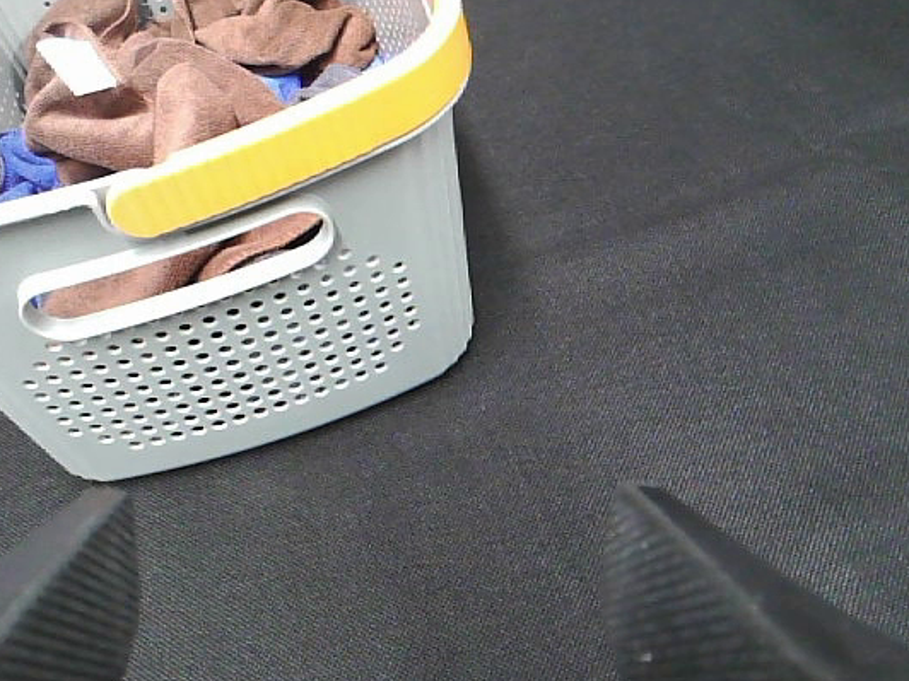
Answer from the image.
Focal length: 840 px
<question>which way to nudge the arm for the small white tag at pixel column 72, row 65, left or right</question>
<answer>Left</answer>
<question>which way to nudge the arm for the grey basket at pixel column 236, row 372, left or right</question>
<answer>Left</answer>
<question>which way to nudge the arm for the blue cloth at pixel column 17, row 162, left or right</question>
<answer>Left</answer>
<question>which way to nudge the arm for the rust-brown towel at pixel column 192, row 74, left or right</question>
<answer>Left</answer>
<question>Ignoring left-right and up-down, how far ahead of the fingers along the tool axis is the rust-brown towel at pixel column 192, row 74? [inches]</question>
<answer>13.0 in</answer>
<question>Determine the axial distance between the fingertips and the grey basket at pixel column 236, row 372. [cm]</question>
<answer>24.6 cm</answer>
